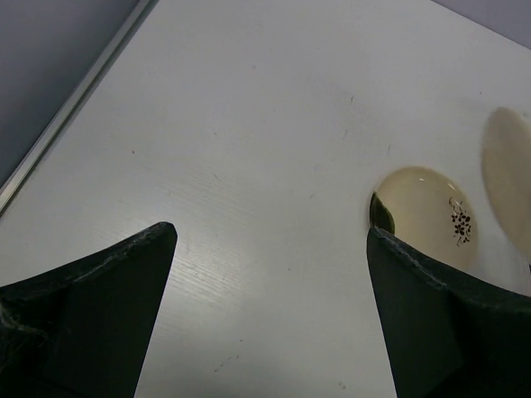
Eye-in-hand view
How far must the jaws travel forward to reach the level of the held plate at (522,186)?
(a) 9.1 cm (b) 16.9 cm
a
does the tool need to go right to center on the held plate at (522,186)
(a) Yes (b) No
a
